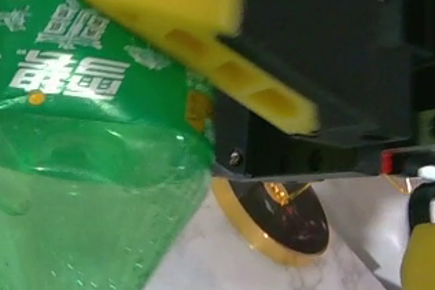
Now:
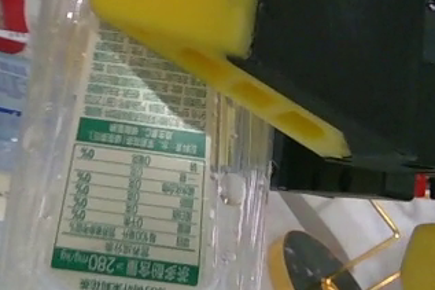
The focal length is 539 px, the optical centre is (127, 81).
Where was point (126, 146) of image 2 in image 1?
moved
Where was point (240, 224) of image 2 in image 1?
moved
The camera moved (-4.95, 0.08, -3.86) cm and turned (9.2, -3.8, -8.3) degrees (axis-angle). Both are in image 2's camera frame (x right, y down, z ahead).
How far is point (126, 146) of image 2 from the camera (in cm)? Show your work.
Match in image 1: it moved, so can't triangulate
Estimated depth ≈ 11.6 cm
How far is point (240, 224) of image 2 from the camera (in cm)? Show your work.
Match in image 1: it moved, so can't triangulate
Estimated depth ≈ 12.1 cm
